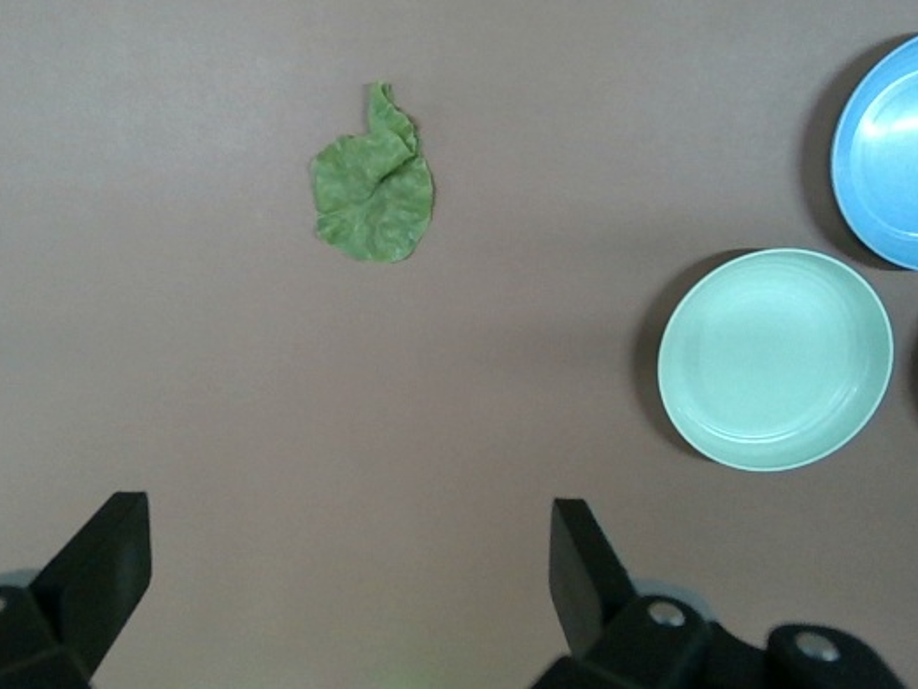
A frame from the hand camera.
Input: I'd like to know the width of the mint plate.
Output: about 20.2 cm
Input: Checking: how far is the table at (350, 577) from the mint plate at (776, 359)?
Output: about 43.8 cm
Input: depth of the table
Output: about 65.2 cm
